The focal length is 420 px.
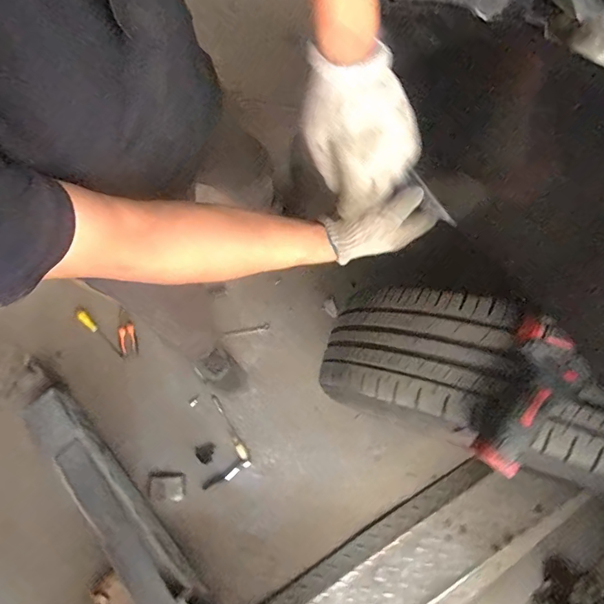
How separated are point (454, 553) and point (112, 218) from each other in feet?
3.845

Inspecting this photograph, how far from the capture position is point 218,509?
3.641 ft

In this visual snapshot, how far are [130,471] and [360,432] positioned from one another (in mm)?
647

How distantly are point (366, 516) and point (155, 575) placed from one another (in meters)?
0.540

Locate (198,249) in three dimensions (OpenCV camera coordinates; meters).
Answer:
(-0.098, -0.049, 0.399)

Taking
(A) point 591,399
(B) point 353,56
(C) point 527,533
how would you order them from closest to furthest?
(B) point 353,56 < (A) point 591,399 < (C) point 527,533

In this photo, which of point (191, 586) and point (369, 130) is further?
point (191, 586)

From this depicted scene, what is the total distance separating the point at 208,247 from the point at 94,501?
871 mm

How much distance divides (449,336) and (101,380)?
3.353ft

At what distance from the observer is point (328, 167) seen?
0.398 m

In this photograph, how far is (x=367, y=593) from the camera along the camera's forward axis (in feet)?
3.535

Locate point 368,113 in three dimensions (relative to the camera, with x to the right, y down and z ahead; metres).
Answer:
(0.056, -0.160, 0.357)

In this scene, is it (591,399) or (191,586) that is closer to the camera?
(591,399)

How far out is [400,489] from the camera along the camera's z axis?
3.820 ft

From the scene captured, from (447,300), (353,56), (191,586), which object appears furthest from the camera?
(191,586)

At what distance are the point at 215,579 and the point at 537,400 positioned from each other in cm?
91.4

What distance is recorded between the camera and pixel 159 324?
660 mm

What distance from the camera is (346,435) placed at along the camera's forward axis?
4.056ft

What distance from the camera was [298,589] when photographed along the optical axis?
1067 mm

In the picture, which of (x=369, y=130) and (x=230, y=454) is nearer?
(x=369, y=130)

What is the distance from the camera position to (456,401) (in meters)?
0.557

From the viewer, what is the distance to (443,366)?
577 mm

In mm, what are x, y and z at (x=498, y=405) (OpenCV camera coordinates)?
(245, 129, 524)
